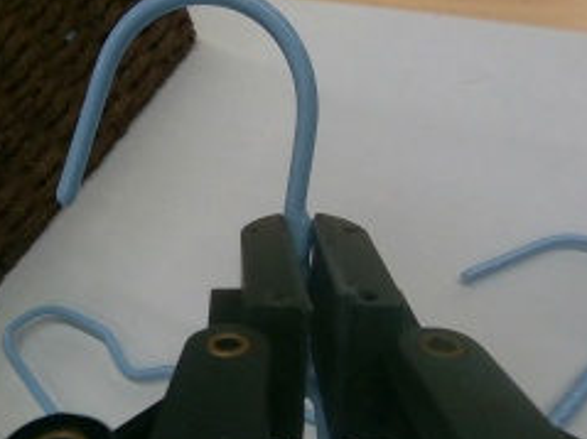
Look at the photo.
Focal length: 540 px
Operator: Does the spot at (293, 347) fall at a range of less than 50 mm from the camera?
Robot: no
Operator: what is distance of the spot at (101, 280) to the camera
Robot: 258 mm
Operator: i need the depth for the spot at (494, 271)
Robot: 220 mm
